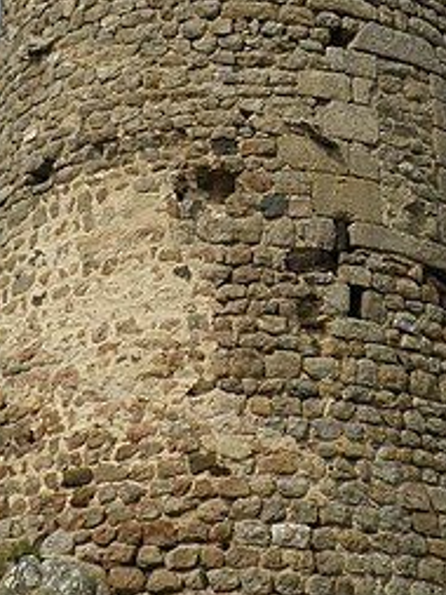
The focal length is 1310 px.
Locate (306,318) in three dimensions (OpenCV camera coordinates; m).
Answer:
(0.47, 0.12, 7.38)

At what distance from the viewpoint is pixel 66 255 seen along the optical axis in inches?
313

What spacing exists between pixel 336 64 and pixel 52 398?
8.67 feet

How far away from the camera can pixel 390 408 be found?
7372mm

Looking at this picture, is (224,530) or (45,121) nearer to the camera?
(224,530)

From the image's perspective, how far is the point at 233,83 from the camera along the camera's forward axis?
785 centimetres

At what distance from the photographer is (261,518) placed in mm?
6921

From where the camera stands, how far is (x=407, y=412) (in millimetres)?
7425

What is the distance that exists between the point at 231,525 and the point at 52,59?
3.41 metres

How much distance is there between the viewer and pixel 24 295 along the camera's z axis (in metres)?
8.11

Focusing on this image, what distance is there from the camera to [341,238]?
761cm

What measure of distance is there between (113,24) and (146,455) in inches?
111

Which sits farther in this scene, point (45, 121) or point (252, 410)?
point (45, 121)

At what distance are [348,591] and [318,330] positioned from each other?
142 cm

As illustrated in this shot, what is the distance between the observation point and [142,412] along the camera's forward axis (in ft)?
23.9

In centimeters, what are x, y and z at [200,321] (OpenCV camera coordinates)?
(-12, 13, 734)

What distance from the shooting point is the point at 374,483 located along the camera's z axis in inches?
282

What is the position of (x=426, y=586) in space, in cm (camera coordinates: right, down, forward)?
(109, 154, 714)

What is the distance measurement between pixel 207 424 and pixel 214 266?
92cm

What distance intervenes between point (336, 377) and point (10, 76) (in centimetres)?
335
